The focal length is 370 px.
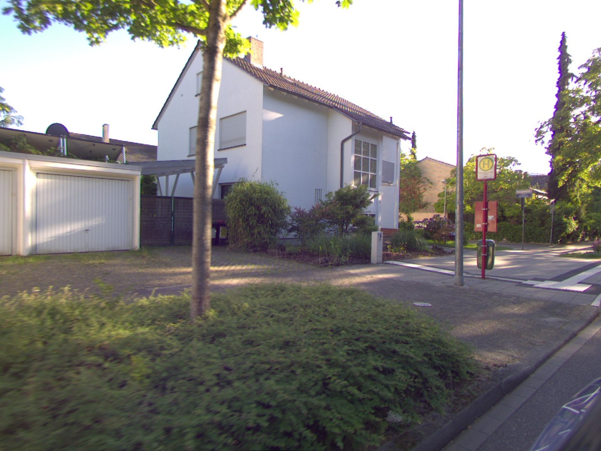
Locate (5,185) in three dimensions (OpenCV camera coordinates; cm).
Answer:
(-742, -97, 890)

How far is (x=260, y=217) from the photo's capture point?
13.3 metres

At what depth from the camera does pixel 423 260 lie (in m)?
12.6

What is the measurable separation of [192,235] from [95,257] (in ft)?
15.1

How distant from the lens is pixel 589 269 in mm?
11458

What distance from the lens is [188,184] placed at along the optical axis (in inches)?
737

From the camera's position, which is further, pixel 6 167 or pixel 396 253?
pixel 396 253

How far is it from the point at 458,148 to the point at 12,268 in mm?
10037

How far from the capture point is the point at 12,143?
9.27 meters

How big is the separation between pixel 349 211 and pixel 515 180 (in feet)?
66.1

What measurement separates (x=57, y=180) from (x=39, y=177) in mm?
435

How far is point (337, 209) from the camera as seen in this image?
13238mm

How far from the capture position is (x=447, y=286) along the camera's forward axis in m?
8.44

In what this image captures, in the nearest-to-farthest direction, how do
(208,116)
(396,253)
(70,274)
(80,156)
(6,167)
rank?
1. (208,116)
2. (70,274)
3. (6,167)
4. (80,156)
5. (396,253)

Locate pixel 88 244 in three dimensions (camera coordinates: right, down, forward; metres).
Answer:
(-6.09, 0.52, 10.34)

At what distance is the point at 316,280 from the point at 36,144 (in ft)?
28.3

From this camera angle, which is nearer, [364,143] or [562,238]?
[364,143]

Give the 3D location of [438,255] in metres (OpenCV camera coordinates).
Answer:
(5.18, 1.07, 14.43)

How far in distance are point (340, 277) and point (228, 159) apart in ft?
31.2

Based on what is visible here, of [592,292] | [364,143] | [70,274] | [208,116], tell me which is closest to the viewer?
[208,116]

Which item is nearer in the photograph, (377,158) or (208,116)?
(208,116)

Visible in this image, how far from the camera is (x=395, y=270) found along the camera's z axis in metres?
10.1

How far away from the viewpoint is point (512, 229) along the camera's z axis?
29.2 m
